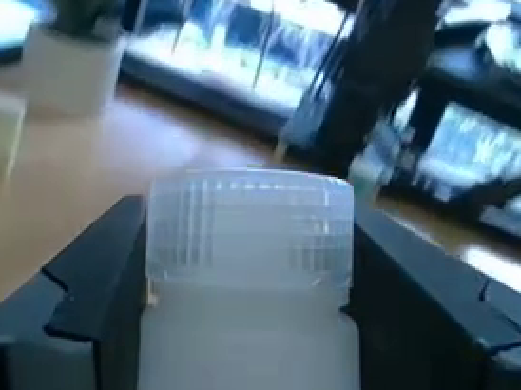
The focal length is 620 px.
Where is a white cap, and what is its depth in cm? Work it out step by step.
Location: (251, 227)
Edges: (147, 230), (352, 230)
Size in pixels = 352 - 147 = 205 px
Real size ≈ 3.0 cm
Distance = focal length · real size / size in pixels = 620 · 3.0 / 205 = 9.1 cm
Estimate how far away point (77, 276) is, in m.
0.078
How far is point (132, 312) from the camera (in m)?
0.089
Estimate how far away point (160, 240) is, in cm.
8.7
